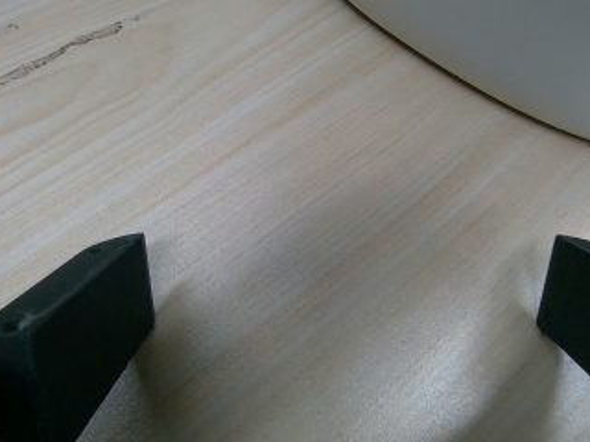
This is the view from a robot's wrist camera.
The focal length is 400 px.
Comparing how far point (421,107) and point (358,317) are from the camera, the farther is point (421,107).
Comparing how far point (354,406) and point (552,133) are from the camera, the farther is point (552,133).
Point (211,282) appears at a camera distance of 0.10 m.
From the viewpoint of this photo, point (37,262) is 0.11 m away.
The distance from the camera to point (570,380) is 0.09 m.
